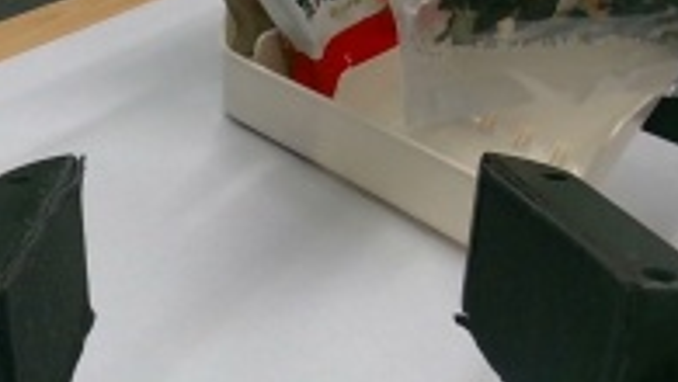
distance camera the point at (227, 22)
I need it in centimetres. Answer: I'd estimate 44.5 cm.
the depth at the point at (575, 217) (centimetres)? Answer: Maybe 9.4 cm.
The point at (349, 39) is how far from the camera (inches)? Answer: Looks like 17.8 in.
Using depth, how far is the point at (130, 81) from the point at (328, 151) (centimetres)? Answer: It's about 15.3 cm.
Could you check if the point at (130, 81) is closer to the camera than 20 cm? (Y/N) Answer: N
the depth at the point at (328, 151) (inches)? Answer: 17.2 in.
